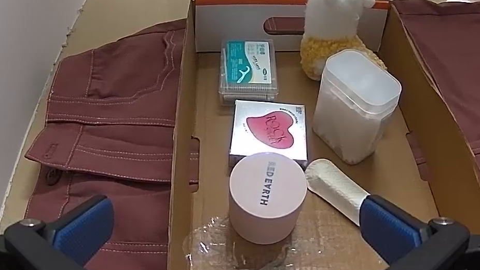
**Question:** Does the round pink tin near (x=267, y=186) fit in 10 cm of space side to side? Reply YES or NO.
**Answer:** YES

